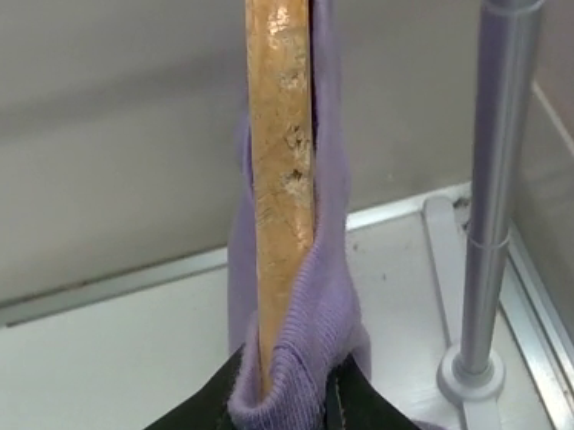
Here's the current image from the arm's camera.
Operator: What is the distance between the camera and the purple fabric located at (290, 421)?
Robot: 95 mm
